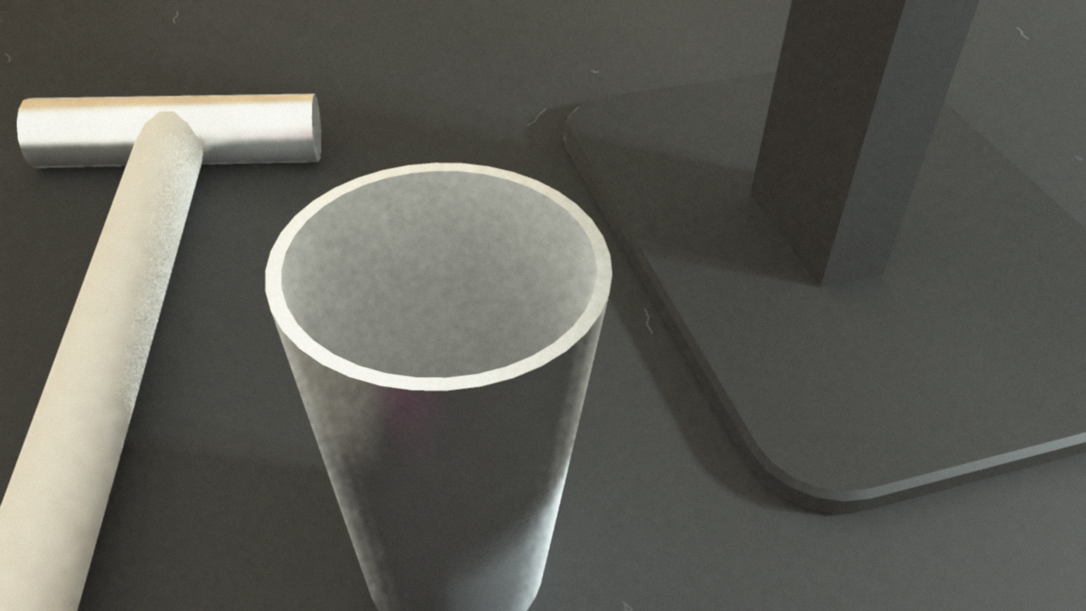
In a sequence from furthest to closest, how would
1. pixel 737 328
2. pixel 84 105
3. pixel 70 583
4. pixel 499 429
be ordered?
pixel 84 105 → pixel 737 328 → pixel 70 583 → pixel 499 429

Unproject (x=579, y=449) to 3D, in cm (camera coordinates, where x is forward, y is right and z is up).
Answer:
(30.8, 1.1, -4.4)

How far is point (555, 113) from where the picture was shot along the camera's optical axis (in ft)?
1.457

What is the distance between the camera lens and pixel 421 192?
22.8cm

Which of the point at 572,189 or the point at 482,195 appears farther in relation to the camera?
the point at 572,189

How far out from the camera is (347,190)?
0.219 meters

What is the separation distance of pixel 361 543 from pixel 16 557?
0.086 meters

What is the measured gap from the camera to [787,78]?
346 mm

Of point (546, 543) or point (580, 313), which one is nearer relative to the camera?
point (580, 313)

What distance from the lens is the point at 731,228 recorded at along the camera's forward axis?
14.69 inches

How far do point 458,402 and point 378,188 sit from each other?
0.064 m

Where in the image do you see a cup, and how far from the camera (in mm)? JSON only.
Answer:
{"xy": [443, 308], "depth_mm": 249}

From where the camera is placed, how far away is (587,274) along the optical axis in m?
0.212

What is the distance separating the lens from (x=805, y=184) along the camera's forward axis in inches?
13.68

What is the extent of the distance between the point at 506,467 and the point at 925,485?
5.91 inches

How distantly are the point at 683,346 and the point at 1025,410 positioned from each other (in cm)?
10.6

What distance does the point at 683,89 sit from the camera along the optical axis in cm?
44.3

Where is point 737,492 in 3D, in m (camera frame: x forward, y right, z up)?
(0.298, 0.057, -0.055)
